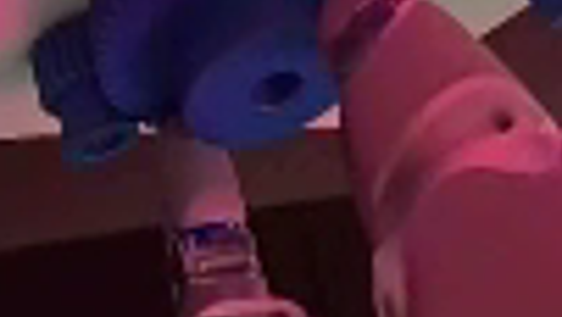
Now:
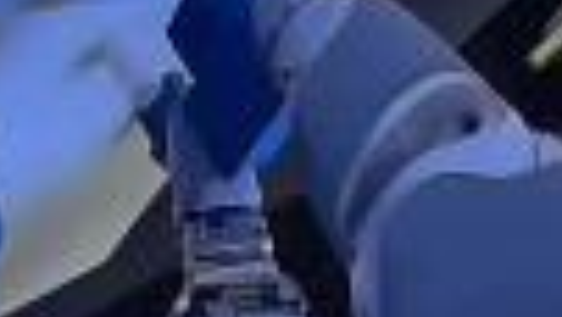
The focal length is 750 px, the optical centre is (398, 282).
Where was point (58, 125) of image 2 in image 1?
out of view
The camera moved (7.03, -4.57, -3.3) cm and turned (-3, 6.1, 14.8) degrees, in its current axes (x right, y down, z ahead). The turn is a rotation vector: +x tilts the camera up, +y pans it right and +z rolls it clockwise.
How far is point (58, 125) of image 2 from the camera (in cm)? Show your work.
In image 1: out of view, so can't triangulate
Depth by eye ≈ 18.8 cm
